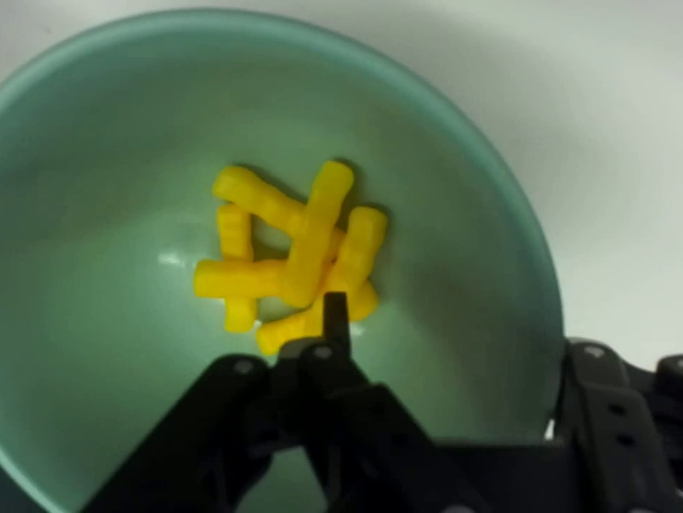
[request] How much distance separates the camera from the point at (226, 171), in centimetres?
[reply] 18.7 cm from the camera.
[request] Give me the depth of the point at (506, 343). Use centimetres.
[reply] It's 15.3 cm away.
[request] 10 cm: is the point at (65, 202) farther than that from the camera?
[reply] yes
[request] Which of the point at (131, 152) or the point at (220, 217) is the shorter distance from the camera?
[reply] Looks like the point at (131, 152).
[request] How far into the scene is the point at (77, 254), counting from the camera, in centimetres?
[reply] The camera is 18.4 cm from the point at (77, 254).
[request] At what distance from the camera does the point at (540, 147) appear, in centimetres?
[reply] Maybe 20.0 cm.
